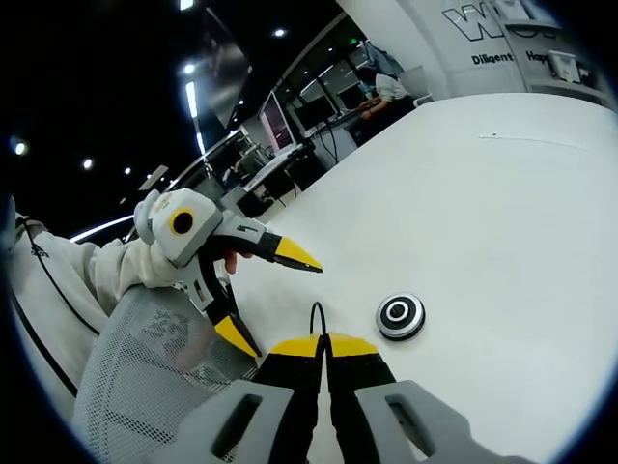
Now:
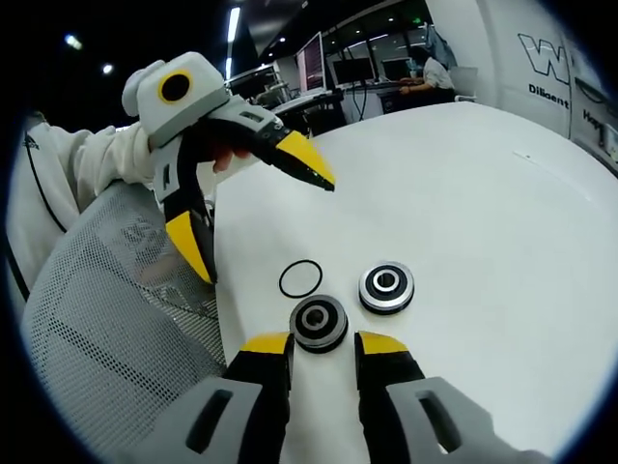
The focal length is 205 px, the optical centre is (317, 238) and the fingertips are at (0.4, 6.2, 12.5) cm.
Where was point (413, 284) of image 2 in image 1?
[423, 307]
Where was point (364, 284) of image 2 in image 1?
[380, 319]
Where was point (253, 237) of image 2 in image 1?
[272, 303]
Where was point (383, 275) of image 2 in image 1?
[394, 307]
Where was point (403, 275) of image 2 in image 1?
[411, 303]
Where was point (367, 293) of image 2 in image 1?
[384, 326]
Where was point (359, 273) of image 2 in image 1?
[374, 310]
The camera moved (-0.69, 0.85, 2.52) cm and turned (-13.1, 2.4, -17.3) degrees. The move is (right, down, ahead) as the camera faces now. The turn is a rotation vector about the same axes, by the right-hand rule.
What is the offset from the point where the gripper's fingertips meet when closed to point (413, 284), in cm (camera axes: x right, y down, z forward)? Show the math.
In image 1: (423, 307)
Lens distortion: noticeable, but triangulation still works here
Corrected for the turn = (423, 307) rotated by (13.1, -2.4, 17.3) degrees = (390, 282)
Disparity in x = 390 - 413 = -23 px
Pixels from centre = 390 - 317 = 73 px
Depth = (focal length * move right - pixels from centre * move ahead) / disparity = (205 * (-0.69) - 73 * 2.52) / (-23) = (-141.45 - 183.96) / (-23) = -325.41 / (-23) = 14.1 cm
Right of the camera: about 7.3 cm
Down from the camera: about 3.5 cm
Offset = (right, down, depth) - fingertips = (7.3, 3.5, 14.1) - (0.4, 6.2, 12.5) = (6.9, -2.7, 1.6) cm
If I closed now, would that point be between the fingertips? no
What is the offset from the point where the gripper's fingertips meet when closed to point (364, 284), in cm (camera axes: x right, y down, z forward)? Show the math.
In image 1: (380, 319)
Lens distortion: small
Corrected for the turn = (380, 319) rotated by (13.1, -2.4, 17.3) degrees = (349, 281)
Disparity in x = 349 - 364 = -15 px
Pixels from centre = 349 - 317 = 32 px
Depth = (focal length * move right - pixels from centre * move ahead) / disparity = (205 * (-0.69) - 32 * 2.52) / (-15) = (-141.45 - 80.64) / (-15) = -222.09 / (-15) = 14.8 cm
Right of the camera: about 3.5 cm
Down from the camera: about 3.5 cm
Offset = (right, down, depth) - fingertips = (3.5, 3.5, 14.8) - (0.4, 6.2, 12.5) = (3.1, -2.7, 2.3) cm
If I closed now, would that point be between the fingertips? no
